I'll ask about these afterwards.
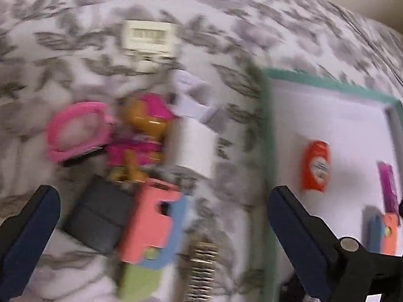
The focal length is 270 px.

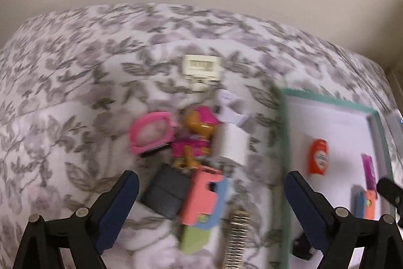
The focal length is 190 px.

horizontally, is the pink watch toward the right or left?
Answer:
left
